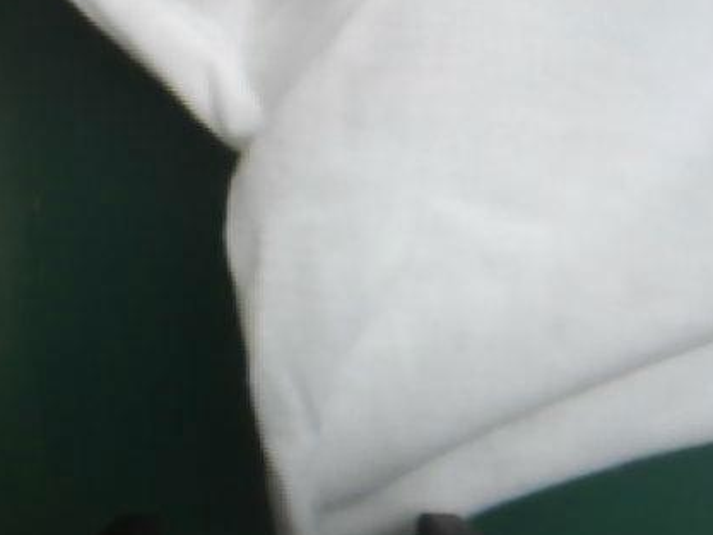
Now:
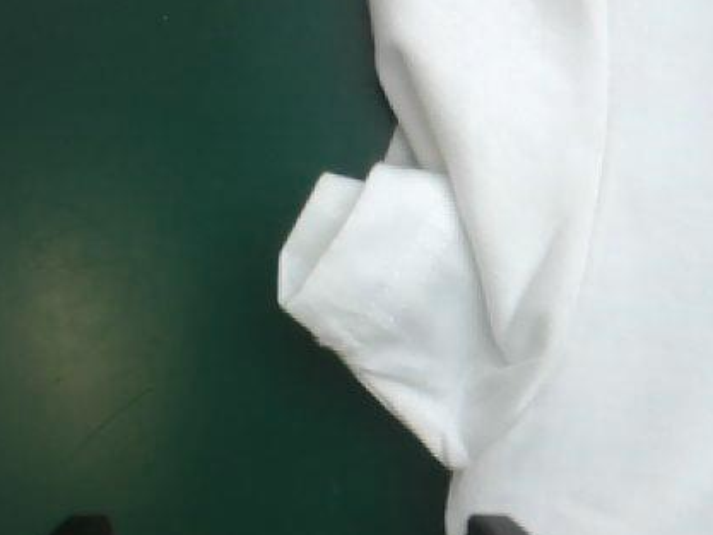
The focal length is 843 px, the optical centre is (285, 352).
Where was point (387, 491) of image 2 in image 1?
[133, 216]
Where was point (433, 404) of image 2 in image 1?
[192, 10]
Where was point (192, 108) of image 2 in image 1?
out of view
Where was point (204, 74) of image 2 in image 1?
out of view
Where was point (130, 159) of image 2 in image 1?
out of view
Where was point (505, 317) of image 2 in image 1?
out of view
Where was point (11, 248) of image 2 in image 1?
out of view
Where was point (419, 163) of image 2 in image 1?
out of view
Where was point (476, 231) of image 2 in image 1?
out of view
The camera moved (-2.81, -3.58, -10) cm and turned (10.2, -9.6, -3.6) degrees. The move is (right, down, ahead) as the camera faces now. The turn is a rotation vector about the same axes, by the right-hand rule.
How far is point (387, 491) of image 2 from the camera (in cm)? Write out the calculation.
Same point in image 1: (133, 216)
Lens distortion: small
With the camera's turn undone = (133, 216) rotated by (-10.2, 9.6, 3.6) degrees = (281, 364)
Parallax in y = 364 - 491 = -127 px
Pixels from centre = 364 - 352 = 12 px
Depth = (focal length × move down - pixels from centre × move ahead) / parallax = (843 × (-3.58) - 12 × (-10)) / (-127) = (-3017.94 - (-120)) / (-127) = -2897.94 / (-127) = 22.8 cm
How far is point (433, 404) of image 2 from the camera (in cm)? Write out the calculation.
Same point in image 1: (192, 10)
Lens distortion: small
With the camera's turn undone = (192, 10) rotated by (-10.2, 9.6, 3.6) degrees = (351, 175)
Parallax in y = 175 - 404 = -229 px
Pixels from centre = 175 - 352 = -177 px
Depth = (focal length × move down - pixels from centre × move ahead) / parallax = (843 × (-3.58) - (-177) × (-10)) / (-229) = (-3017.94 - 1770) / (-229) = -4787.94 / (-229) = 20.9 cm
